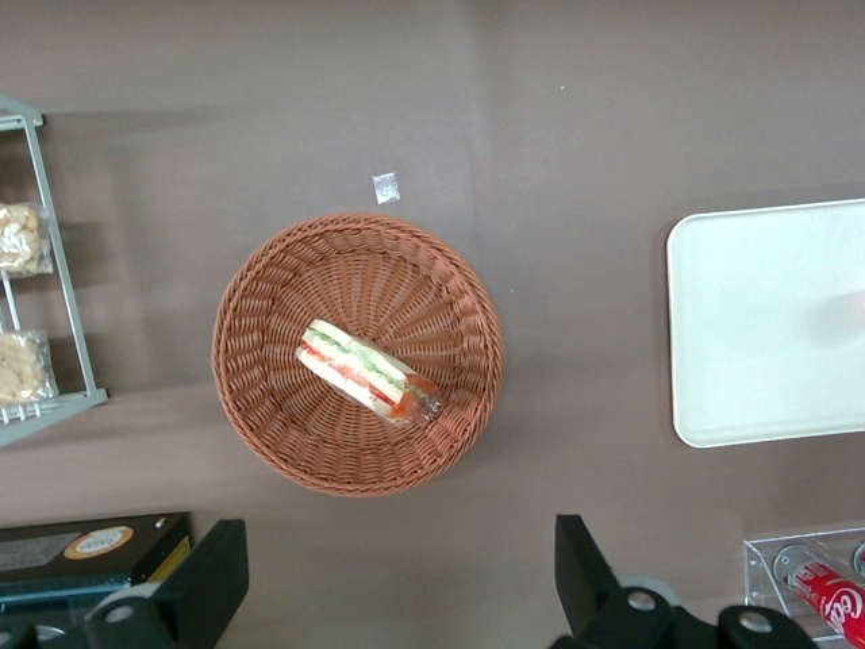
The basket located at (270, 419) has a width of 29.4 centimetres.
The tray located at (772, 325) lies at a distance from the basket located at (270, 419) of about 57.0 centimetres.
